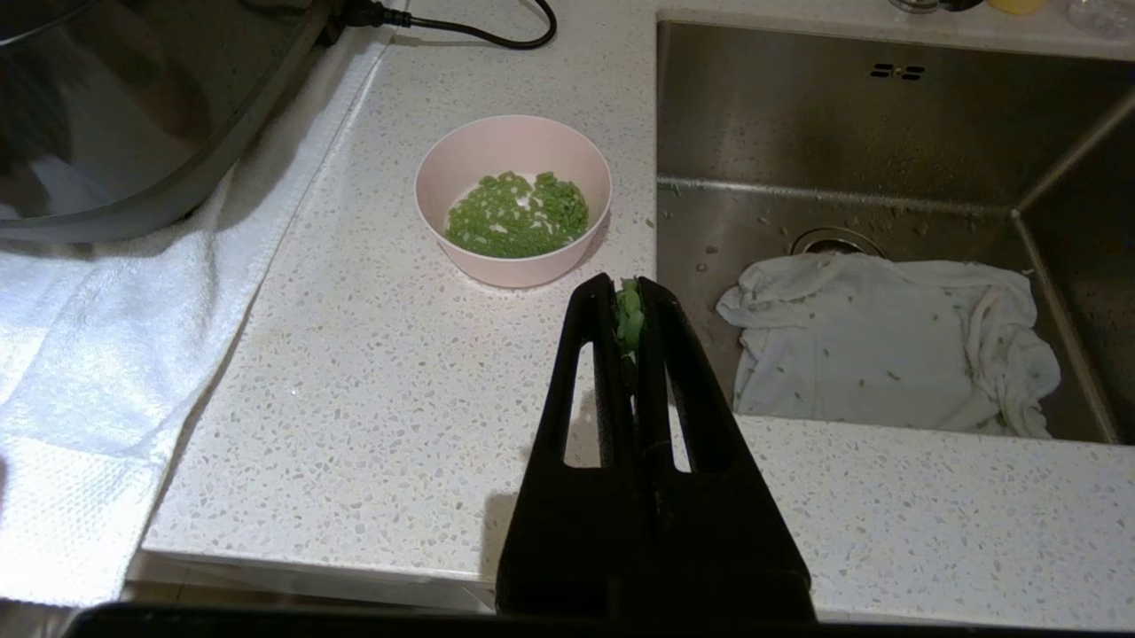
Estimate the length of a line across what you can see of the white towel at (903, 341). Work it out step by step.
True size ~ 30.7 cm
Endpoints: (744, 329), (1053, 354)
Size in pixels = sqrt((1053 - 744)**2 + (354 - 329)**2) = 310 px
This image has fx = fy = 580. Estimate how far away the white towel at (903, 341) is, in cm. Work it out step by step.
Depth = focal length * true size / size in pixels = 580 * 30.7 / 310 = 57.4 cm
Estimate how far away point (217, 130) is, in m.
0.307
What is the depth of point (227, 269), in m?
0.346
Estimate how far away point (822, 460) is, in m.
0.299
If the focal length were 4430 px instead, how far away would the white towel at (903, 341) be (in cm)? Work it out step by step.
Depth = focal length * true size / size in pixels = 4430 * 30.7 / 310 = 438.7 cm
